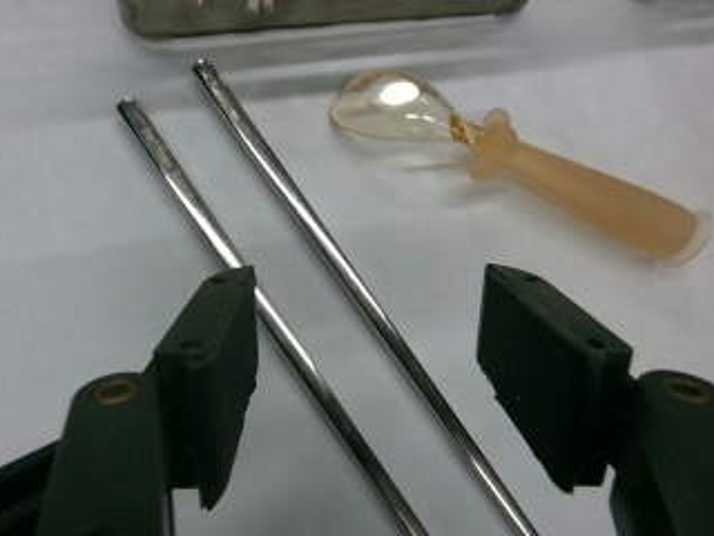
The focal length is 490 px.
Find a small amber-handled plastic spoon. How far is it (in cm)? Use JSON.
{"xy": [389, 106], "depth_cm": 16.3}
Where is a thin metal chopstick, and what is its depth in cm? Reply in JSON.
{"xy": [255, 146], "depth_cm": 15.4}
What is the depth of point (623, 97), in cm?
18.6
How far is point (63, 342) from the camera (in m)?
0.130
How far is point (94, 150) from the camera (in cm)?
14.6
